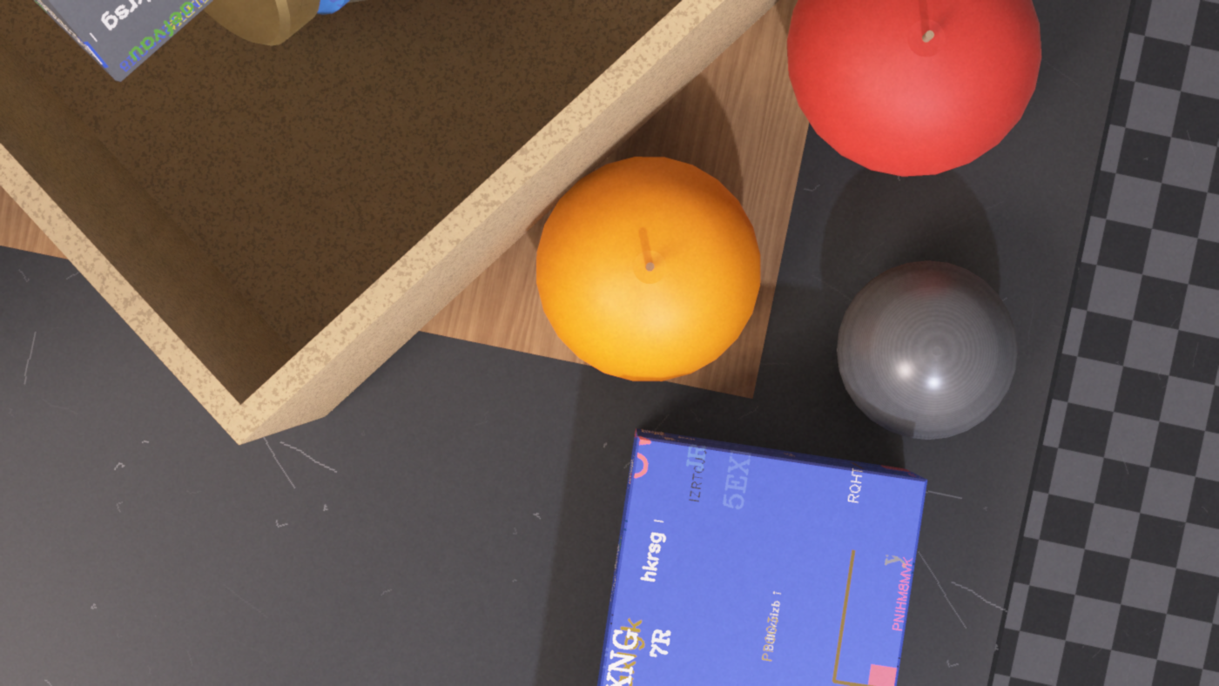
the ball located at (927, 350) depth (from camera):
0.89 m.
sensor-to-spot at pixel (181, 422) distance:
0.95 m.
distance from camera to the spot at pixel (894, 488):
0.88 m.
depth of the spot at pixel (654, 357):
0.89 m.
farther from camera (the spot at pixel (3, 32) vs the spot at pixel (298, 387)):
The spot at pixel (3, 32).
